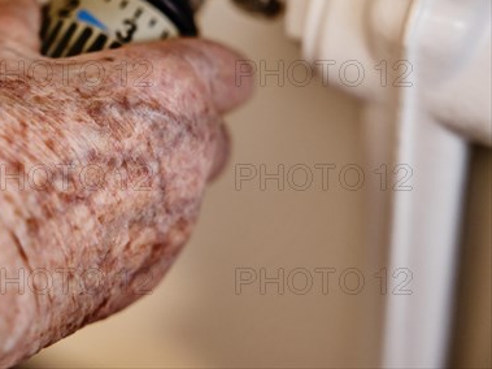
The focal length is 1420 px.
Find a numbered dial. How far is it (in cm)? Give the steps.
Location: (112, 11)
Opposite edges: (43, 22), (184, 0)
Apparent span = sqrt((184 - 43)**2 + (22 - 0)**2) = 143 px
Actual span ~ 4.6 cm
Distance from the camera = focal length * actual span / apparent span = 1420 * 4.6 / 143 = 45.7 cm
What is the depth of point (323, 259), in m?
0.555
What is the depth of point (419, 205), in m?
0.451
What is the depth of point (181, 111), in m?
0.434
